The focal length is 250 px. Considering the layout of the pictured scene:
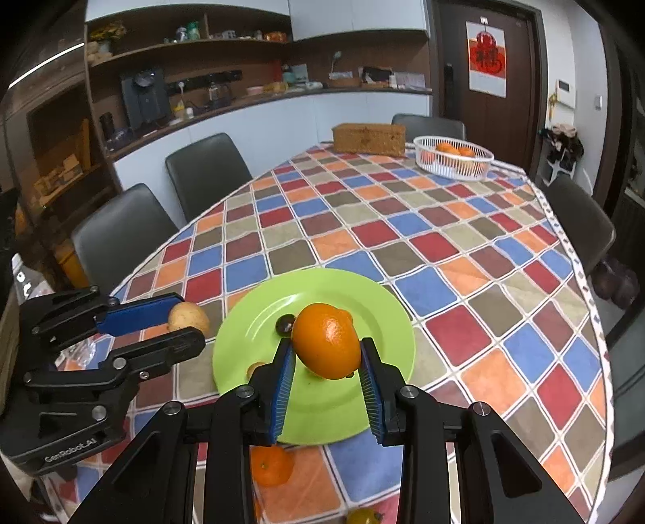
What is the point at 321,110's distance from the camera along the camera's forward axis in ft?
5.339

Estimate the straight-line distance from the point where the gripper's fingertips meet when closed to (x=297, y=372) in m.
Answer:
0.133

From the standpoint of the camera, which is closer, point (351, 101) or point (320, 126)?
point (351, 101)

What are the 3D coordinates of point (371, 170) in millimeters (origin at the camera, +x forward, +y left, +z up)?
(656, -130, 307)

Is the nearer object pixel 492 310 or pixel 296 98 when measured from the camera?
pixel 492 310

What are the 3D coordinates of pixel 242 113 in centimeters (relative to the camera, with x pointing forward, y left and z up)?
(107.7, 44.9, 88.7)

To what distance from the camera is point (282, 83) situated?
63.69 inches

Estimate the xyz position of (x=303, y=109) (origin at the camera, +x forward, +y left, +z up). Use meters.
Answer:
(1.506, 0.163, 1.226)

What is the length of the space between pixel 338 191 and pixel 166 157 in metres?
0.800

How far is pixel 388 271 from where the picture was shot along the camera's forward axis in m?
0.346

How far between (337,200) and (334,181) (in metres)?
0.120

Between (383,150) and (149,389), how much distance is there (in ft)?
2.871

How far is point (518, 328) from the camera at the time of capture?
245mm

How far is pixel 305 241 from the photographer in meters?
0.417

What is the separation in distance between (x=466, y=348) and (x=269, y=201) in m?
0.506

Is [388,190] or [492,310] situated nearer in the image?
[492,310]

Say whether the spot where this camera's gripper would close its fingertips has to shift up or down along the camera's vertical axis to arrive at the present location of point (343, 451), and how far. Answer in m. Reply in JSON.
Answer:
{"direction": "down", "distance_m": 0.118}

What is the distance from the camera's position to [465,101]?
56.19 inches

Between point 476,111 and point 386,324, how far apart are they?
2197mm

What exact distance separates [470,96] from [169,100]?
2.192 metres

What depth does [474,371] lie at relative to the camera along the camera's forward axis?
220 millimetres

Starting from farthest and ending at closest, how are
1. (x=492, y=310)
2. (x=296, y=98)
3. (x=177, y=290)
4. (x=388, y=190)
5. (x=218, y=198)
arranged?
(x=296, y=98), (x=218, y=198), (x=388, y=190), (x=177, y=290), (x=492, y=310)

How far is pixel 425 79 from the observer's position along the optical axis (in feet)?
4.286

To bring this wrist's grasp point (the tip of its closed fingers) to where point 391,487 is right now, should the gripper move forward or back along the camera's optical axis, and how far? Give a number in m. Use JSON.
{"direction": "forward", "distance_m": 0.022}

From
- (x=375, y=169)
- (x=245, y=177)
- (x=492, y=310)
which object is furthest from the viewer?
(x=245, y=177)

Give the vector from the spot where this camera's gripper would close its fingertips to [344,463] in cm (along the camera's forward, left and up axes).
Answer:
(4.5, -1.5, -12.7)

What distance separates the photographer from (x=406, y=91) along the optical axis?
130.0 cm
